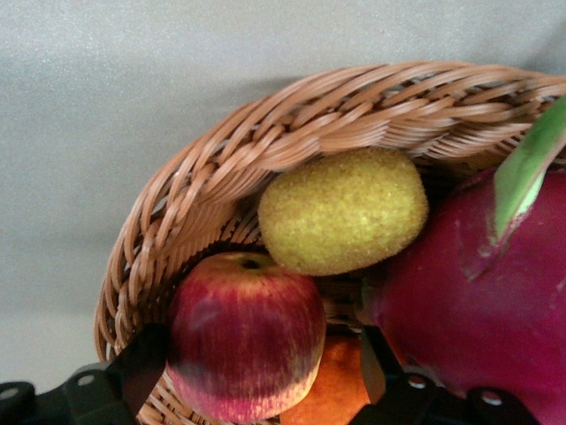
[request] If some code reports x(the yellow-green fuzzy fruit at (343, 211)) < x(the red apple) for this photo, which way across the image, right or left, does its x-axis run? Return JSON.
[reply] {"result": "left"}
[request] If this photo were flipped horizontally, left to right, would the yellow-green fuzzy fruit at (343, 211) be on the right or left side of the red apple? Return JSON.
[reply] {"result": "left"}
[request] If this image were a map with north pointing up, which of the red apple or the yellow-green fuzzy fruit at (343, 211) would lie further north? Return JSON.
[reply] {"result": "the yellow-green fuzzy fruit"}
